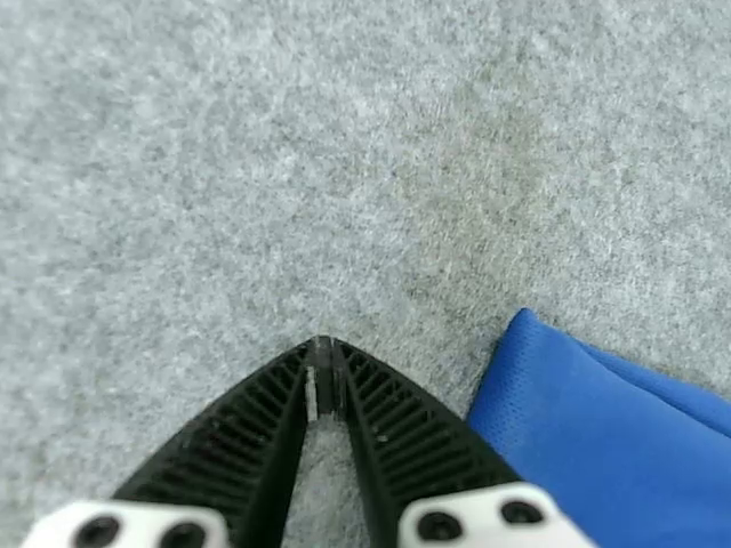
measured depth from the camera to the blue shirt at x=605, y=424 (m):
0.140
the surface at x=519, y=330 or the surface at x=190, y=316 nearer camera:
surface at x=190, y=316
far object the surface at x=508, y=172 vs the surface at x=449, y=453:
surface at x=508, y=172
